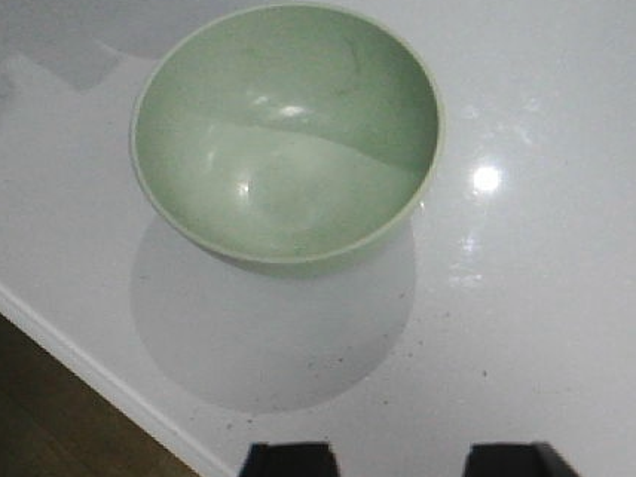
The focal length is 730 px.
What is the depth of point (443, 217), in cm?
36.6
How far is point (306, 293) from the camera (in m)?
0.349
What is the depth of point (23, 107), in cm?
39.0
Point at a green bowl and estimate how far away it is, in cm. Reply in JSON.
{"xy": [289, 128], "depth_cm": 37.0}
